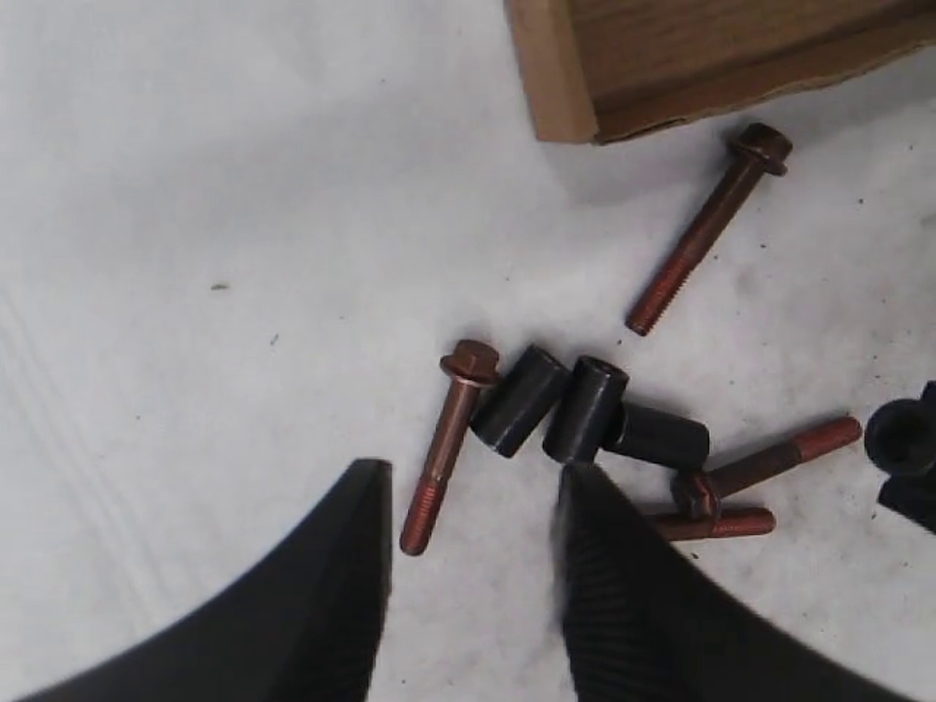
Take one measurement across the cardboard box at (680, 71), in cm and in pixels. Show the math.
True span ≈ 9.3 cm
Endpoints: (521, 71), (866, 71)
Span in the image = 866 - 521 = 345 px
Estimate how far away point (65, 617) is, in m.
0.233
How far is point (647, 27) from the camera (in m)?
0.215
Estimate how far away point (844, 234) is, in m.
0.250
